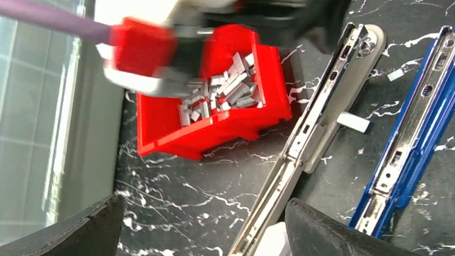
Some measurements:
The red bin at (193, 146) sits on which side of the fingers, left or right?
Left
Could you estimate how far the red bin is from the camera?
15.1 inches
